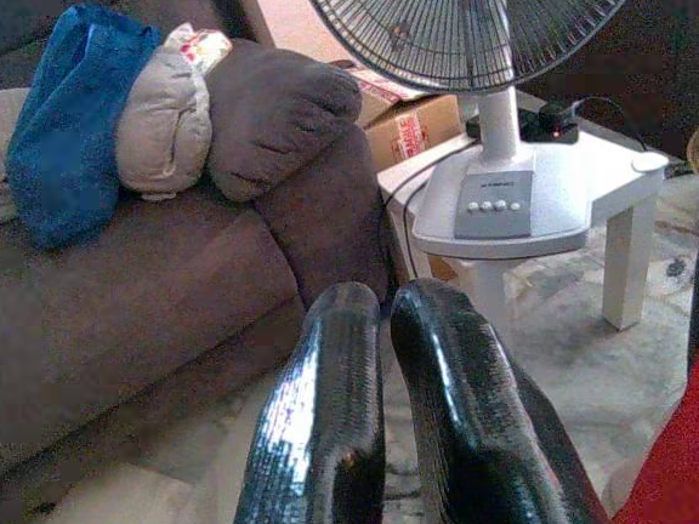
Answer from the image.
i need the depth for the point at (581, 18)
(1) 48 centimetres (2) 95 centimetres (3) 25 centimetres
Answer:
(1)
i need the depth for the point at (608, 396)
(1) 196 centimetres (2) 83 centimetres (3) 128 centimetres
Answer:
(2)
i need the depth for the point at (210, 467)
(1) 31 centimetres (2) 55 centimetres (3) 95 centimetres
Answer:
(3)
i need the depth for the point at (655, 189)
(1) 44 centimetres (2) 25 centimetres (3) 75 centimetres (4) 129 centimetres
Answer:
(3)
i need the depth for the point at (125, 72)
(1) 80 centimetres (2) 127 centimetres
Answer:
(1)
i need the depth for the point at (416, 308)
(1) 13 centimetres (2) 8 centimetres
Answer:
(2)
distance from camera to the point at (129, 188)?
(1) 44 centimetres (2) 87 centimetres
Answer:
(2)
